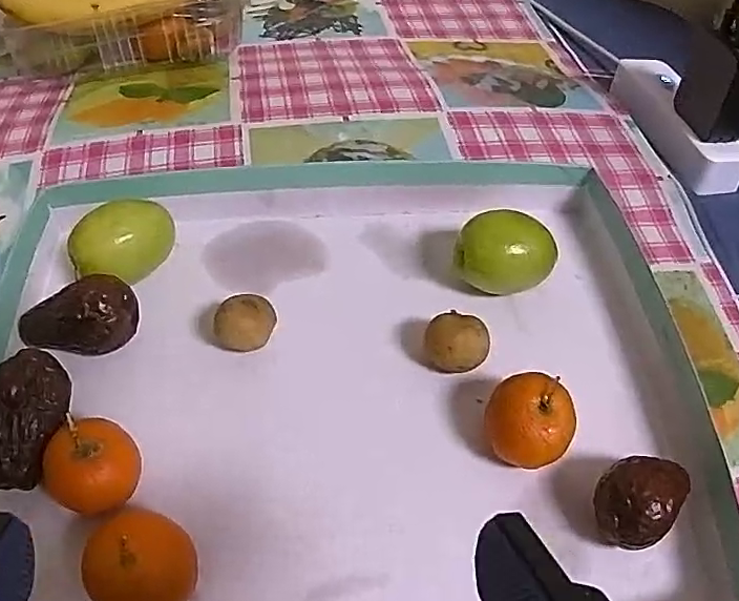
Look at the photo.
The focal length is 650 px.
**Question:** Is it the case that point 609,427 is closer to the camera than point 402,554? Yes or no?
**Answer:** no

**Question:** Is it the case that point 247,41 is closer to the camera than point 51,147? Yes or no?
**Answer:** no

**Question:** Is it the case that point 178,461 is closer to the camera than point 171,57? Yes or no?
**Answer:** yes

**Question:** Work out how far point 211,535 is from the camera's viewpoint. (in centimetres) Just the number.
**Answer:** 21.9

